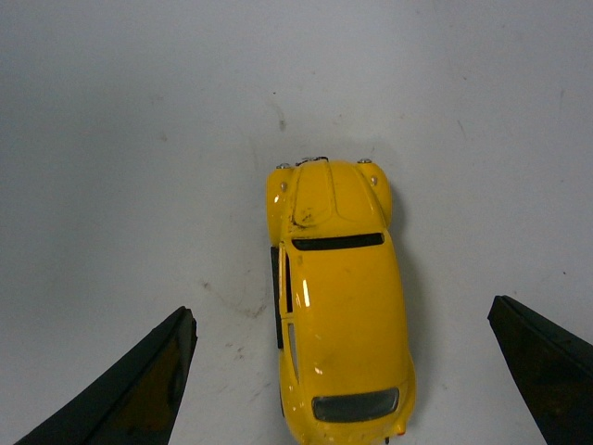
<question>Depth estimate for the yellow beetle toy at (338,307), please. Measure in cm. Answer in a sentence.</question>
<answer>Along the camera's viewing axis, the yellow beetle toy at (338,307) is 11.1 centimetres out.</answer>
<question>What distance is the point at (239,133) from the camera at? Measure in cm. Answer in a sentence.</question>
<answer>By my estimate, the point at (239,133) is 16.2 centimetres from the camera.</answer>
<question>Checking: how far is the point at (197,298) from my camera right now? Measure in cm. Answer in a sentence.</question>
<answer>Seen from the camera, the point at (197,298) lies at a depth of 14.2 centimetres.</answer>
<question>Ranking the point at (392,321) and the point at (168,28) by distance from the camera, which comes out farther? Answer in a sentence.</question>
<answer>Checking the point at (392,321) against the point at (168,28), the farther from the camera turns out to be the point at (168,28).</answer>
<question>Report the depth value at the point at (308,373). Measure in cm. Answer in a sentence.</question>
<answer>In camera coordinates, the point at (308,373) has a depth of 10.9 centimetres.</answer>
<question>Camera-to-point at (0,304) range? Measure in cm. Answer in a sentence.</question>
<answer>The distance between the lens and the point at (0,304) is 14.0 centimetres.</answer>
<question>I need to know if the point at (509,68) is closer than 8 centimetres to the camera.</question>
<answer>Nope</answer>
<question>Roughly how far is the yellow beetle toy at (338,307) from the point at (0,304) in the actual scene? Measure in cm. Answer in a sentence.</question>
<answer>The distance of the yellow beetle toy at (338,307) from the point at (0,304) is about 13.0 centimetres.</answer>
